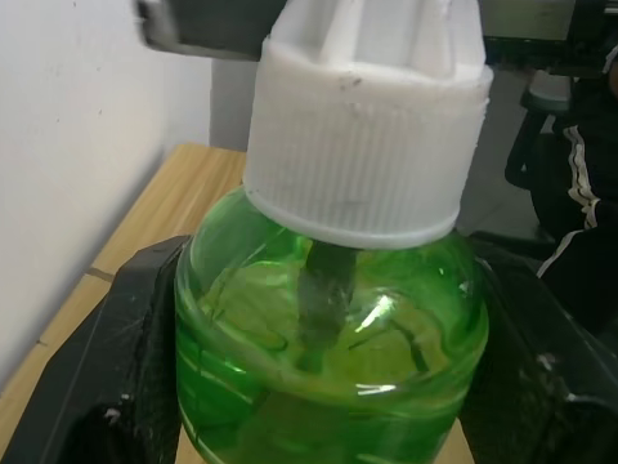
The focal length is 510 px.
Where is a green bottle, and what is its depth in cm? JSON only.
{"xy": [339, 177], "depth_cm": 5.7}
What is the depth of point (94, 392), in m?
0.058
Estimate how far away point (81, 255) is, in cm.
42.0
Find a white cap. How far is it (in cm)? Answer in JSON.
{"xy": [374, 83], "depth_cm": 5.3}
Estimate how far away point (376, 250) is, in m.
0.061
